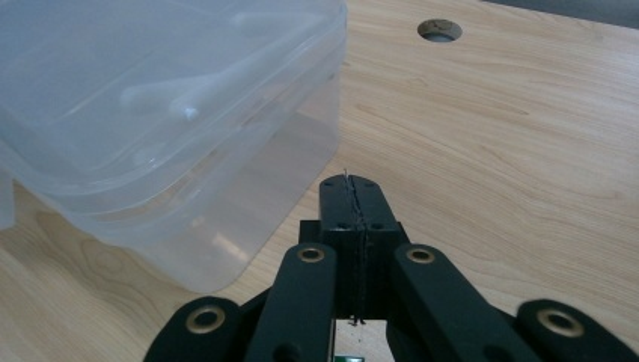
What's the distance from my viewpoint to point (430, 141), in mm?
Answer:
Roughly 282 mm
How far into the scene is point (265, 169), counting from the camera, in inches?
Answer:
Roughly 8.0 in
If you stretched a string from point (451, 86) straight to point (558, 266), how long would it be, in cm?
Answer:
Roughly 18.6 cm
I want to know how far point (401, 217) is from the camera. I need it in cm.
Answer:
Roughly 24.0 cm
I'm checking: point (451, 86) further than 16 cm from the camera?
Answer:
Yes
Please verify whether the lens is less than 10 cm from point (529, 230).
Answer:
No
